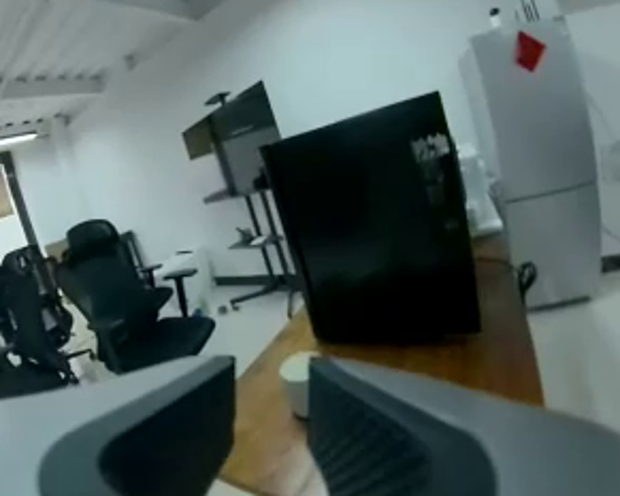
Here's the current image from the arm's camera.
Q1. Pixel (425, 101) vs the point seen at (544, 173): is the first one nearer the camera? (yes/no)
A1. yes

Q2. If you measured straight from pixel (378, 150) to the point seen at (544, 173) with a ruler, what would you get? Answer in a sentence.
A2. Taking depth into account, pixel (378, 150) and the point seen at (544, 173) are 1.36 meters apart.

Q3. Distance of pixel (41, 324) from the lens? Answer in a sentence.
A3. From the viewpoint of this photo, pixel (41, 324) is 1.38 meters away.

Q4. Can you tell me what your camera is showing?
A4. My gripper is over a wooden surface with a pale cup-like object and a large black box-shaped appliance, in a white-walled room with office chairs, a screen on a stand and a fridge.

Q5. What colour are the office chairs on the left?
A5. Black

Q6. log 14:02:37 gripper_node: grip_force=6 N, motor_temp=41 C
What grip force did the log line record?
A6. The log recorded a grip force of 6 N.

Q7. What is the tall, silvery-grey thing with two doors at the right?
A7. A fridge

